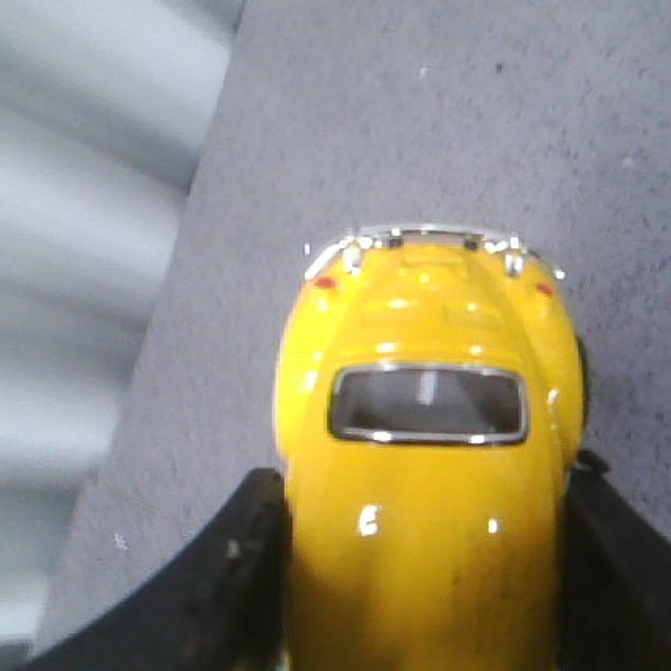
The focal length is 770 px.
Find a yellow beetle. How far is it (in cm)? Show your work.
Location: (432, 399)
Edge pixels: (286, 489), (563, 489)
Apparent size = 563 - 286 = 277 px
Physical size ≈ 3.7 cm
Distance = focal length * physical size / apparent size = 770 * 3.7 / 277 = 10.3 cm
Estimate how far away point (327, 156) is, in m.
0.419
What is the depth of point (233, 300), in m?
0.426
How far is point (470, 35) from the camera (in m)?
0.390
